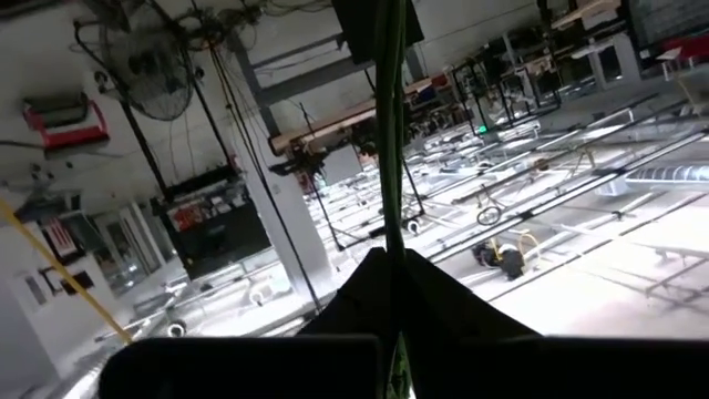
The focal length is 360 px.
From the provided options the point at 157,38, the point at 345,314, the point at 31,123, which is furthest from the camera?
the point at 31,123

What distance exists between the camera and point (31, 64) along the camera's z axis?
6.047 ft

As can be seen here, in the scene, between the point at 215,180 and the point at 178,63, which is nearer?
the point at 178,63

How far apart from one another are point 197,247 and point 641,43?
3.083 meters

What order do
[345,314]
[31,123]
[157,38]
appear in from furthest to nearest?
[31,123]
[157,38]
[345,314]

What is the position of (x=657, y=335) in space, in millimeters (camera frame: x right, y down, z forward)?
(2267, 1011, 2682)

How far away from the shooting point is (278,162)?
291.5 centimetres

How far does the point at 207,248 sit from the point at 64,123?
1225mm

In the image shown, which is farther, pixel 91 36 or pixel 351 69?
pixel 351 69

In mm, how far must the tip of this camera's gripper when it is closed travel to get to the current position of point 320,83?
2458

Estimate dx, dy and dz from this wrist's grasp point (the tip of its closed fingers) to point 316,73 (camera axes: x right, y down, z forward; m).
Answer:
(-0.274, -0.866, 2.295)

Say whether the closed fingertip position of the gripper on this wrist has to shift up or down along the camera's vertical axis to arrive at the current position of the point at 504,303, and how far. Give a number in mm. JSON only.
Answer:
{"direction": "down", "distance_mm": 1012}

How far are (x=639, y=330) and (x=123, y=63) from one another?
12.711 ft

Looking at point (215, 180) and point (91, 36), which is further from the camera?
point (215, 180)

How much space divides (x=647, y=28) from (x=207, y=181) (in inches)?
113.18

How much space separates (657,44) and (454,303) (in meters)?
2.820

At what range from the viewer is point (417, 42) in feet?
8.184

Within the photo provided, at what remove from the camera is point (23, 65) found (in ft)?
5.990

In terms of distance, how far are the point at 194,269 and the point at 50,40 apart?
4.825 ft

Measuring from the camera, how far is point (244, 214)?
2531mm

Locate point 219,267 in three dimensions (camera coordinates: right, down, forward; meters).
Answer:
(-0.937, 0.462, 2.482)

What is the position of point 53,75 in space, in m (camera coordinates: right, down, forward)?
(-1.705, -0.704, 2.015)

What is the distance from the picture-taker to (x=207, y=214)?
7.993ft

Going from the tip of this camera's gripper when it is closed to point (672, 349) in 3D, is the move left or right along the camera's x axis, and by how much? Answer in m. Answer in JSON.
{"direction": "right", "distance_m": 0.021}

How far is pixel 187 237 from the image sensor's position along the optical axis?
94.45 inches

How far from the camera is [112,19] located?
5.310 ft

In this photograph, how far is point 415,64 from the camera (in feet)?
8.734
